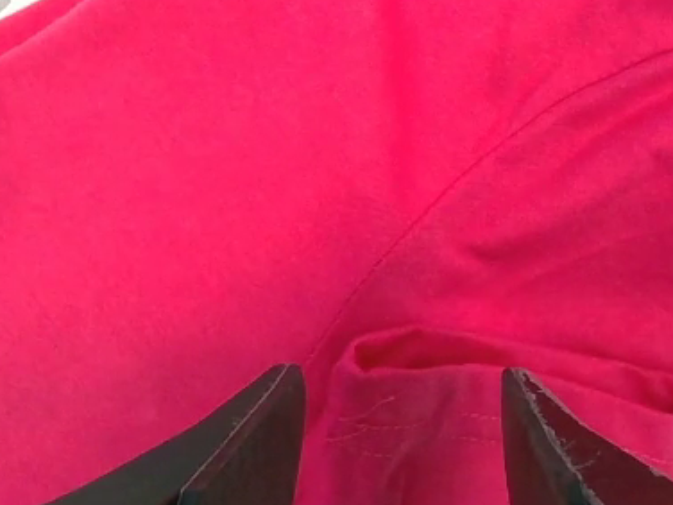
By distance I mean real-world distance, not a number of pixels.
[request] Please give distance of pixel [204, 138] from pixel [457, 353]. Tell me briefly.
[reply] It's about 8.7 cm.
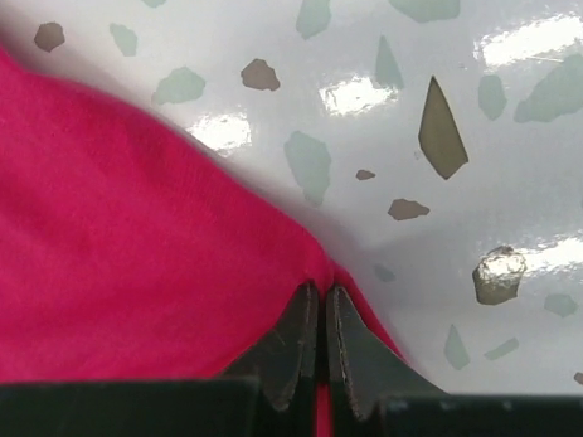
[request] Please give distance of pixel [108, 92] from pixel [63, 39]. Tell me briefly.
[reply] It's about 2.0 cm.
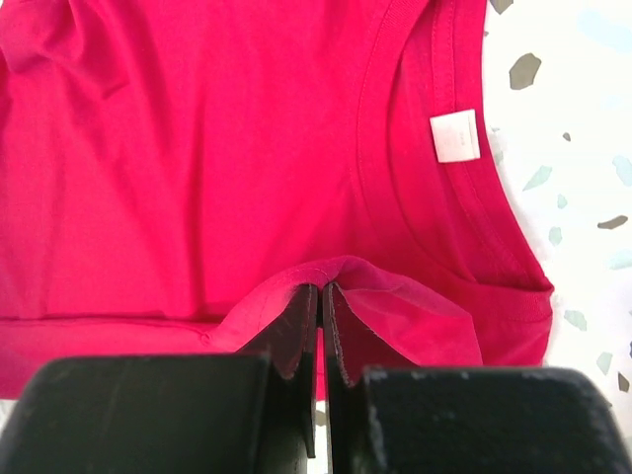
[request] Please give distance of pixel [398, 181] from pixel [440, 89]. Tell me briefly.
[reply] It's about 5.7 cm.
